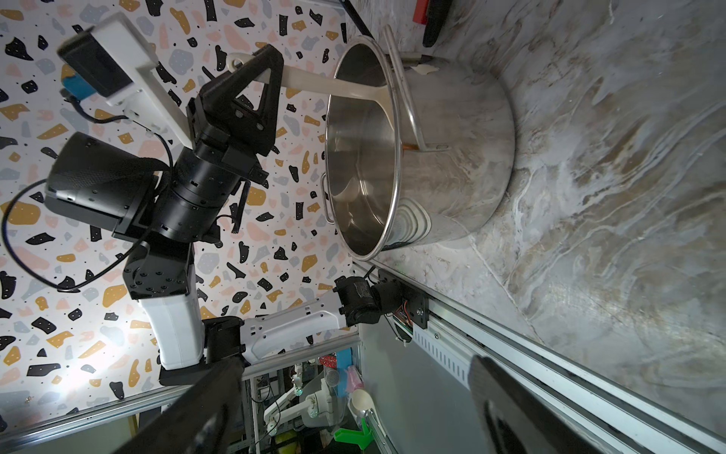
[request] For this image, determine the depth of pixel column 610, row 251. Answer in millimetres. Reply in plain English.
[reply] The depth is 230 mm.
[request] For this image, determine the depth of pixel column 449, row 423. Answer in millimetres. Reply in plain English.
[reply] The depth is 469 mm.
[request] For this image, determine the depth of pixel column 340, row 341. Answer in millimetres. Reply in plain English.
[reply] The depth is 874 mm.
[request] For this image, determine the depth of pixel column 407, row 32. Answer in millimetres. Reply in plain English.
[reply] The depth is 476 mm.
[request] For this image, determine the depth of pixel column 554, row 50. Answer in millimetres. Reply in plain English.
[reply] The depth is 256 mm.
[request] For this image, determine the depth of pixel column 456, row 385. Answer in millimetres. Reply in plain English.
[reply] The depth is 440 mm.
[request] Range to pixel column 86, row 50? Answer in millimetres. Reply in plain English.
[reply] Pixel column 86, row 50 sits about 165 mm away.
